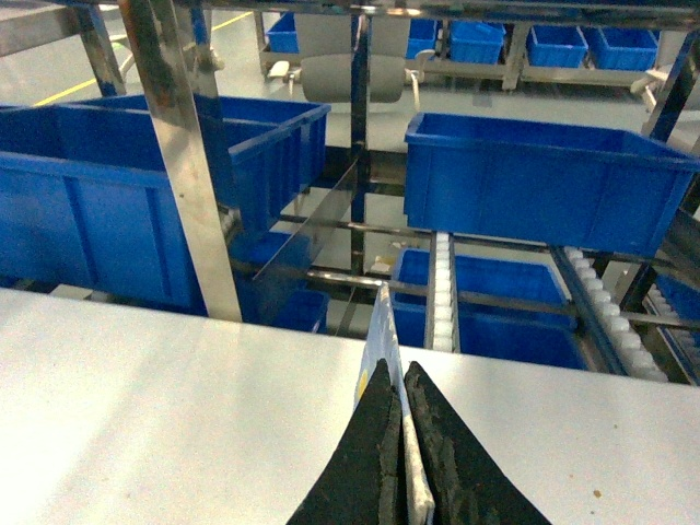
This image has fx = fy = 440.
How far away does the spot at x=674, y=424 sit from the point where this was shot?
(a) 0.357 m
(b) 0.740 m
a

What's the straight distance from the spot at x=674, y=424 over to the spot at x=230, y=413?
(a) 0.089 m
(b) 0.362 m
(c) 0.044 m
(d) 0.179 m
b

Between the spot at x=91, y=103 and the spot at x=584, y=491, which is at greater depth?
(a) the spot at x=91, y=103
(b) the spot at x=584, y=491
a

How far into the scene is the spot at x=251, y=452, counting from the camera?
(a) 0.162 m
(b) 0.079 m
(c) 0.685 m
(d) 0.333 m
d

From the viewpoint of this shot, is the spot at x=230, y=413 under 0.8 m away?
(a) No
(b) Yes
b

